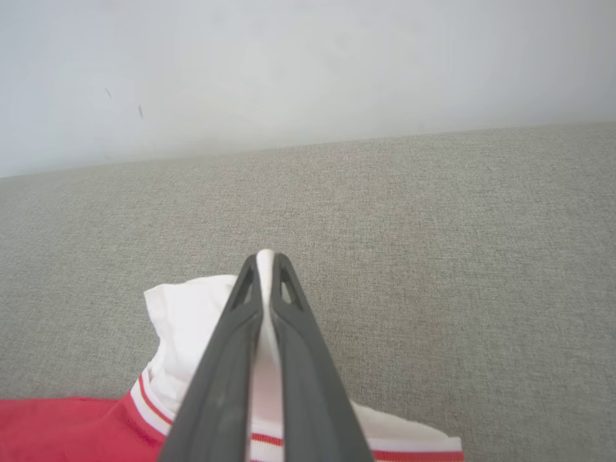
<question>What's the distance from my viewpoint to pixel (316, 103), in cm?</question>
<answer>38.2 cm</answer>
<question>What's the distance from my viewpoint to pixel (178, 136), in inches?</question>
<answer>17.4 in</answer>
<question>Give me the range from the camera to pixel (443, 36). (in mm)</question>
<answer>319 mm</answer>
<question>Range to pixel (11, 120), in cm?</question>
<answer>45.2 cm</answer>
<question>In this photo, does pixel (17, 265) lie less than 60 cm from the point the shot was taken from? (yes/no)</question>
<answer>yes</answer>
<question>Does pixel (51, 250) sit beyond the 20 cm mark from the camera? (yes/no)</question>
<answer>yes</answer>
